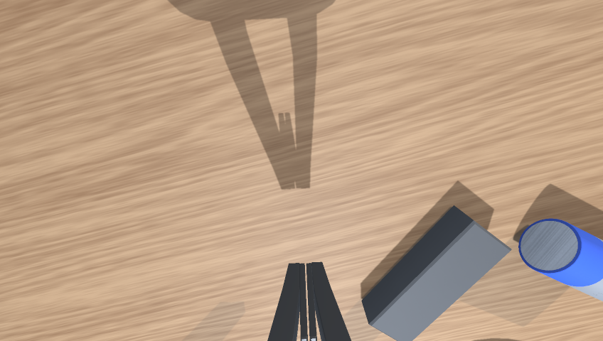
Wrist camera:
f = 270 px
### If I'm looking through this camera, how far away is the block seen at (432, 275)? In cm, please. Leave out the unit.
15.6

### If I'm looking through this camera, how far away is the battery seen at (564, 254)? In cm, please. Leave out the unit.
14.7

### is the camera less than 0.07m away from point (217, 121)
nope

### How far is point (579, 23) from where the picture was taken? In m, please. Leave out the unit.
0.137

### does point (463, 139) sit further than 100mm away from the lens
yep

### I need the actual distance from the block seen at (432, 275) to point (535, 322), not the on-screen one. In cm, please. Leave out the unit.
11.5

